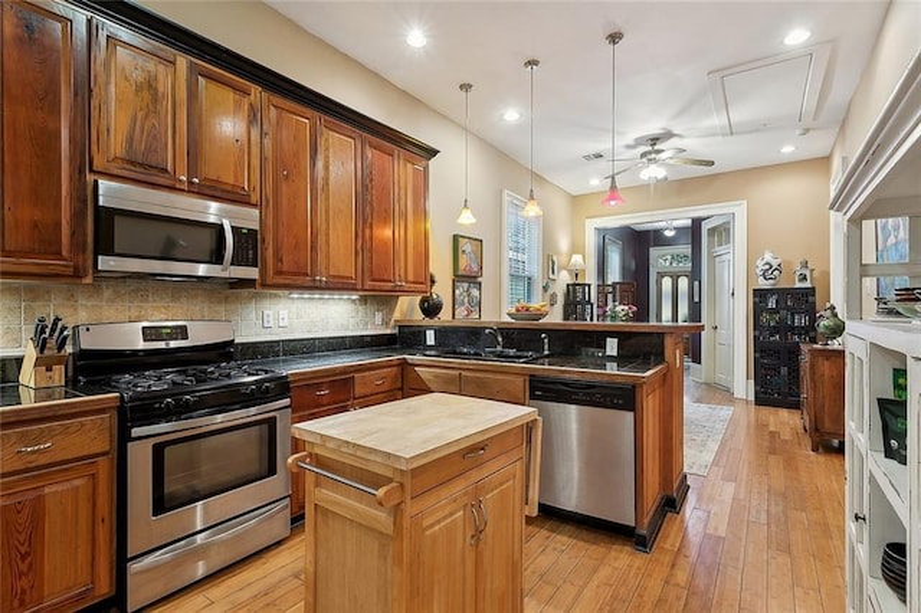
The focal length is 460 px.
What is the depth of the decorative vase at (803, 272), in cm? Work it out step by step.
Edges: (804, 258), (804, 286)
Physical span: about 35.7 cm
Span in the image = 286 - 258 = 28 px
Depth = focal length * physical span / span in the image = 460 * 35.7 / 28 = 586.5 cm
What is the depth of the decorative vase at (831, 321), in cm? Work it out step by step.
Edges: (830, 302), (830, 345)
Physical span: about 38.8 cm
Span in the image = 345 - 302 = 43 px
Depth = focal length * physical span / span in the image = 460 * 38.8 / 43 = 415.1 cm
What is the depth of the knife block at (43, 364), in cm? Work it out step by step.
Edges: (21, 364), (67, 364)
Physical span: about 19.4 cm
Span in the image = 67 - 21 = 46 px
Depth = focal length * physical span / span in the image = 460 * 19.4 / 46 = 194.0 cm
